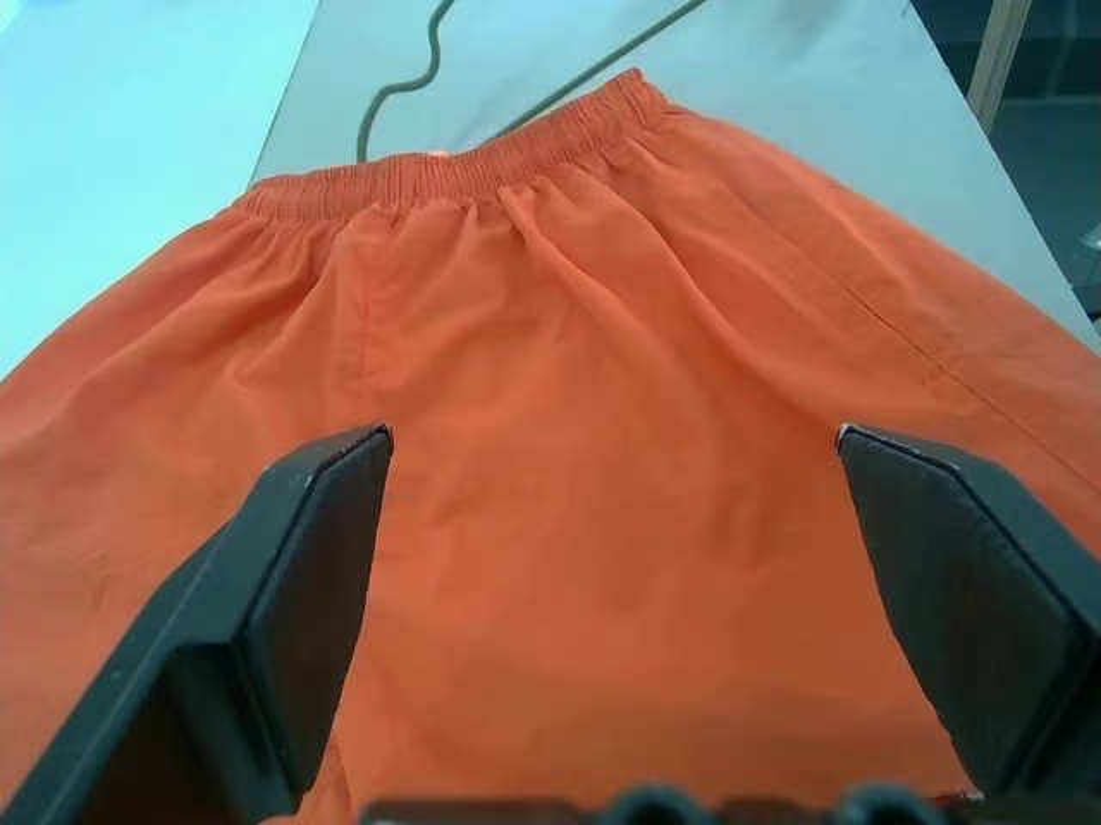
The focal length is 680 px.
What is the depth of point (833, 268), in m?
0.239
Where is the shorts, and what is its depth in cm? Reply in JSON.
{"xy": [613, 318], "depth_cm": 25.6}
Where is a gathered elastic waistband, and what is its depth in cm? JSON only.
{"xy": [396, 181], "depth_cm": 33.5}
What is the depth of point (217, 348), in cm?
30.4
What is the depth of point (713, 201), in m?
0.272
